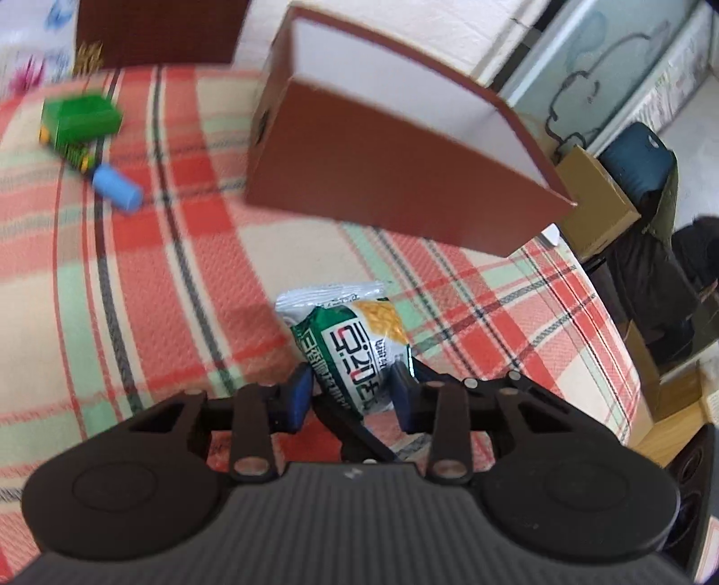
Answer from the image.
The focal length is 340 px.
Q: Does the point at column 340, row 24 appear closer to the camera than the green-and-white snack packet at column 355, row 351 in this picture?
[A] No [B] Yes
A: A
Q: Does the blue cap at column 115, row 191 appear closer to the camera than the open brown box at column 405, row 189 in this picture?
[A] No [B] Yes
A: B
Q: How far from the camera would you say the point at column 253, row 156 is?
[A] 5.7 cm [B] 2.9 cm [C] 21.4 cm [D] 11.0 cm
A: C
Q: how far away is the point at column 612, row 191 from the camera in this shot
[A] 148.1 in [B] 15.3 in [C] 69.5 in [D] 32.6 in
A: D
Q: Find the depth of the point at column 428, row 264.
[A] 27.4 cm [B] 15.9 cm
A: A
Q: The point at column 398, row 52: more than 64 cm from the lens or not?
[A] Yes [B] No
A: B
